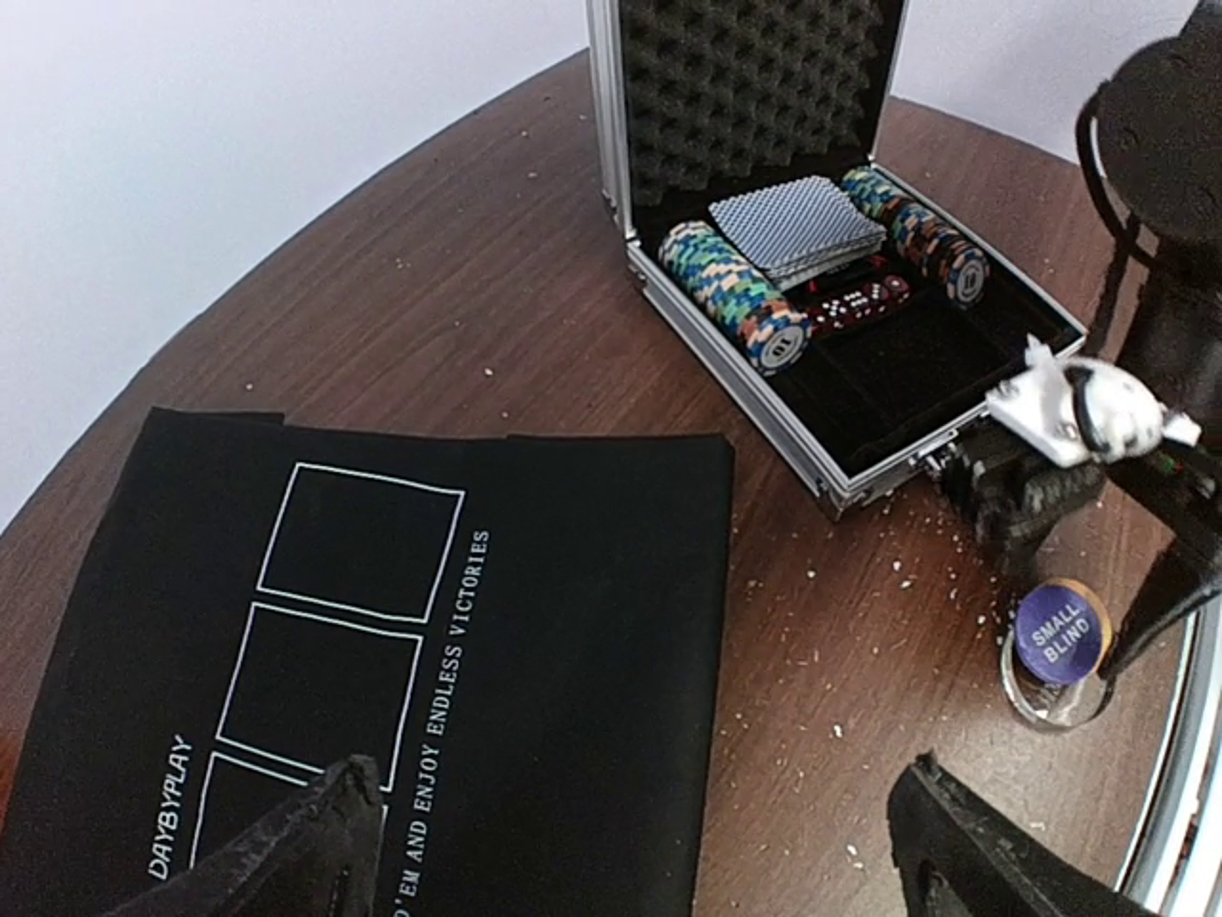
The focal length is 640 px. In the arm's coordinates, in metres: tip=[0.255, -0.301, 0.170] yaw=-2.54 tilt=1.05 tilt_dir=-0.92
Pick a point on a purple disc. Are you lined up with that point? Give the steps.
Purple disc: pixel (1062, 635)
Where the gripper would land if lowered vertically: (669, 844)
Gap right in the image ≈ 0.177 m
Gap up in the image ≈ 0.068 m
Image right, in the arm's axes = (cos(yaw), sin(yaw)) = (cos(-2.54), sin(-2.54)) = (-0.824, -0.566)
Image up, in the arm's axes = (-sin(yaw), cos(yaw)) = (0.566, -0.824)
Move = gap right * image right + gap up * image up = 0.177 * (-0.824, -0.566) + 0.068 * (0.566, -0.824) = (-0.107, -0.156) m
Target = tip + move = (0.255, -0.301) + (-0.107, -0.156) = (0.148, -0.457) m
Distance to move = sqrt((-0.107)^2 + (-0.156)^2) = 0.189 m
Lined up (within 0.02 m)? 0.189 >= 0.02, so no
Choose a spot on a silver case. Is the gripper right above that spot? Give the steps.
Silver case: pixel (837, 491)
Where the gripper would land if lowered vertically: (669, 844)
Gap right in the image ≈ 0.078 m
Gap up in the image ≈ 0.143 m
Image right, in the arm's axes = (cos(yaw), sin(yaw)) = (cos(-2.54), sin(-2.54)) = (-0.824, -0.566)
Image up, in the arm's axes = (-sin(yaw), cos(yaw)) = (0.566, -0.824)
Move = gap right * image right + gap up * image up = 0.078 * (-0.824, -0.566) + 0.143 * (0.566, -0.824) = (0.017, -0.162) m
Target = tip + move = (0.255, -0.301) + (0.017, -0.162) = (0.272, -0.463) m
Distance to move = sqrt(0.017^2 + (-0.162)^2) = 0.163 m
Lined up (within 0.02 m)? 0.163 >= 0.02, so no
